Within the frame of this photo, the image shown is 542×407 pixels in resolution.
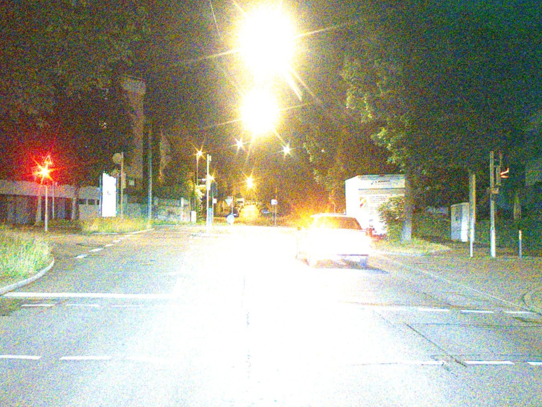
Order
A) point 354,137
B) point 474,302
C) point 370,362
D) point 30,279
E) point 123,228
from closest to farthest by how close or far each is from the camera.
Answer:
point 370,362
point 474,302
point 30,279
point 123,228
point 354,137

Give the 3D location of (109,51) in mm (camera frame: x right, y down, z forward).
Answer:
(-5083, -4554, 22440)

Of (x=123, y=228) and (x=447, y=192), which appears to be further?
(x=447, y=192)

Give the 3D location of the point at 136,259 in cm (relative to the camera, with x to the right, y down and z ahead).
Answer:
(-404, 159, 2134)

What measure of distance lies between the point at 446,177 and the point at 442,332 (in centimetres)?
4662

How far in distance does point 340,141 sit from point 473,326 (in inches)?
1293

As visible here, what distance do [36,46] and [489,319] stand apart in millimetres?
14963

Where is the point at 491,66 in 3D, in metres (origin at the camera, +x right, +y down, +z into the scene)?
(8.56, -5.07, 27.65)

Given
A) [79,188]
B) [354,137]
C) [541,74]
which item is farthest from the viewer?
[79,188]

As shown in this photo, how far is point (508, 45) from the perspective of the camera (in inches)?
1007

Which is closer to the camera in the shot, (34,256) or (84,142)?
(34,256)

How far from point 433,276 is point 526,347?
360 inches

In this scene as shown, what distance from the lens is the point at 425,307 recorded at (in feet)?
37.9

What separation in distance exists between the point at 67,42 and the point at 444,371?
15592 millimetres

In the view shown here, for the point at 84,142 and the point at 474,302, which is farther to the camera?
the point at 84,142

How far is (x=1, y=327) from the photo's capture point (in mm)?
9177

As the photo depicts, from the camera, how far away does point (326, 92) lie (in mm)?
42506

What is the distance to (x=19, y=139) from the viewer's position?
4433 centimetres

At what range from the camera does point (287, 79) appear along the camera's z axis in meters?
45.7

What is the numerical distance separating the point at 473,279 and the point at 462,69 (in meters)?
10.7

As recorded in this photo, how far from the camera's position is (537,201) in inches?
1726

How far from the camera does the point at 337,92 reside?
141 feet

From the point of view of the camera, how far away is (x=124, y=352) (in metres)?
7.58
